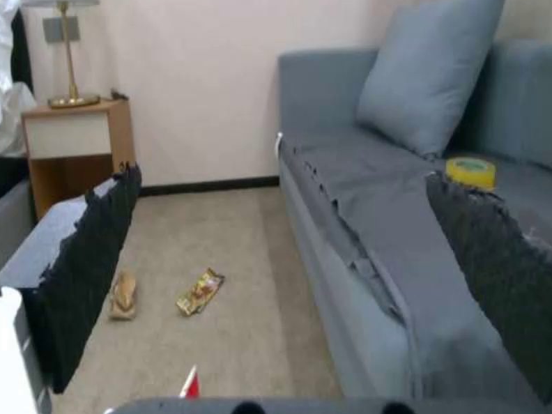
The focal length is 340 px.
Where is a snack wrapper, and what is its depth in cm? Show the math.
Position in the image: (193, 302)
Opposite edges: (182, 312), (220, 274)
Size in pixels = sqrt((220 - 182)^2 + (312 - 274)^2) = 54 px
Real size ≈ 19.2 cm
Distance from the camera = focal length * real size / size in pixels = 340 * 19.2 / 54 = 120.9 cm
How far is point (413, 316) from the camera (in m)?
0.500
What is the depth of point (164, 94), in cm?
187.1
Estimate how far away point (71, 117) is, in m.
1.529
